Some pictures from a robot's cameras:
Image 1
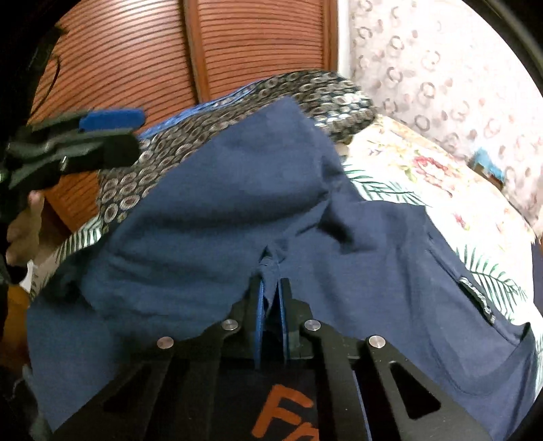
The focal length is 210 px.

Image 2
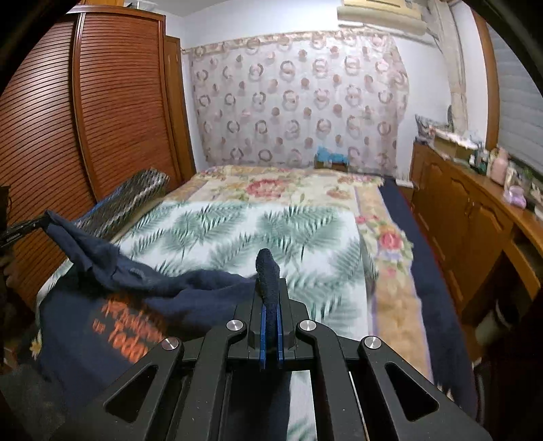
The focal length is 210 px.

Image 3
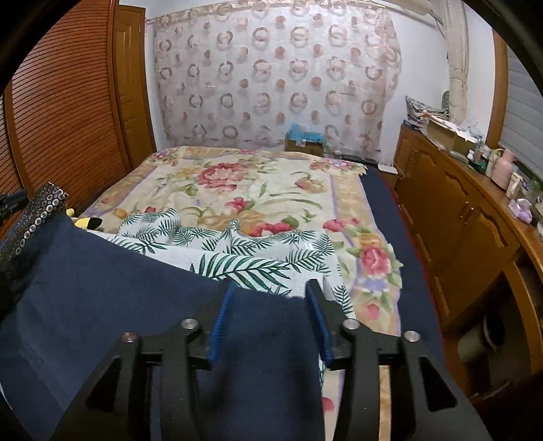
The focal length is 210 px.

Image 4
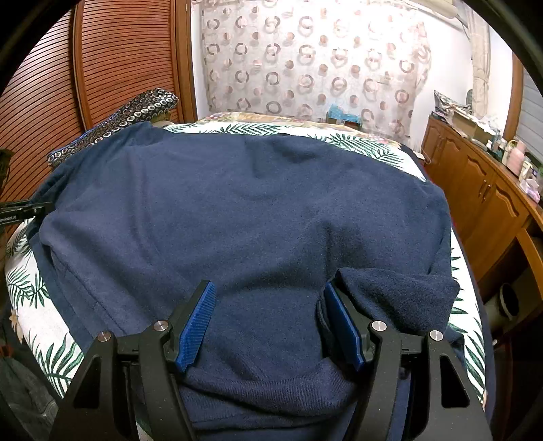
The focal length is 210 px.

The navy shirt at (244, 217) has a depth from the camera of 15.6 cm.
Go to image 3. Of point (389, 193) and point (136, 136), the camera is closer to point (389, 193).
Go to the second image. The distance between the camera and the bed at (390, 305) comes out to 50.0 cm.
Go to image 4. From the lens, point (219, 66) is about 155.4 cm away.
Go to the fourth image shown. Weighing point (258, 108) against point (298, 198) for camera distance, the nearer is point (298, 198).
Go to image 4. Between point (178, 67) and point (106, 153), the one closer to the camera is point (106, 153).
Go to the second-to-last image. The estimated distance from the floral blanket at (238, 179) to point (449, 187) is 114.0 cm.
